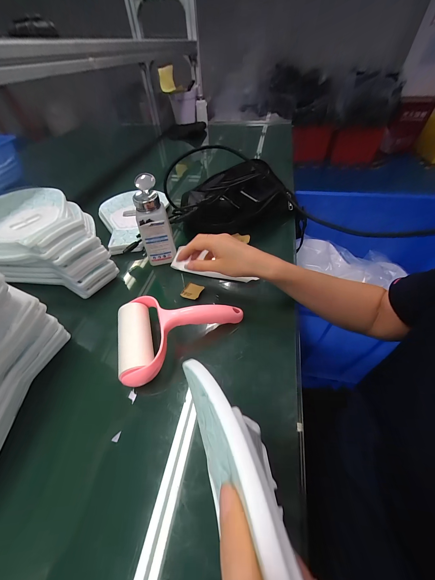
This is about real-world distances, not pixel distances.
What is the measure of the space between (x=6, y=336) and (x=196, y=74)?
1341 millimetres

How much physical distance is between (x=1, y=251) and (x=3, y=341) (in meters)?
0.194

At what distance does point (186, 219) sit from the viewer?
434mm

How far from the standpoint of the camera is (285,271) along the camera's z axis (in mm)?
303

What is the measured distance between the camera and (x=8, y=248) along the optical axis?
0.330m

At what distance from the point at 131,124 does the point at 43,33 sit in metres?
0.880

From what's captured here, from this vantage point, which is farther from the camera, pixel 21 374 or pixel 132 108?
pixel 132 108

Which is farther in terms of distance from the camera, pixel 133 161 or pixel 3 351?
pixel 133 161

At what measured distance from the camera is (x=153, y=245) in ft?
1.268

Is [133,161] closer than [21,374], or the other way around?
[21,374]

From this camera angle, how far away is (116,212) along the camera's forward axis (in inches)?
21.02

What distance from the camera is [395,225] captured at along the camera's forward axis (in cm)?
75.3

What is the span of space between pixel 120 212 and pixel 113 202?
0.196ft

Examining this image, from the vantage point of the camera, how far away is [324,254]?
70.0 centimetres

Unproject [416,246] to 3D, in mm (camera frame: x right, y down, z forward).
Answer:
(686, -151, 744)

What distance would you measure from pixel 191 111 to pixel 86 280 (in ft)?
3.611

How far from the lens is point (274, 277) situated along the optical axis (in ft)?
1.001

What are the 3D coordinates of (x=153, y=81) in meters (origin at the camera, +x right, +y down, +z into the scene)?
(-0.301, -0.981, 1.017)

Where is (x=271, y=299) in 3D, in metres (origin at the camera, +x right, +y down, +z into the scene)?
(0.093, 0.016, 0.370)

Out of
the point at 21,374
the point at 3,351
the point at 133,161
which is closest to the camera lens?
the point at 3,351

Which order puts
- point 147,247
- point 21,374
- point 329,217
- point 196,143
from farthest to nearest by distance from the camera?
point 196,143, point 329,217, point 147,247, point 21,374

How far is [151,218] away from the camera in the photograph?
0.351 m

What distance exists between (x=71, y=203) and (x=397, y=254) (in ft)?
3.318
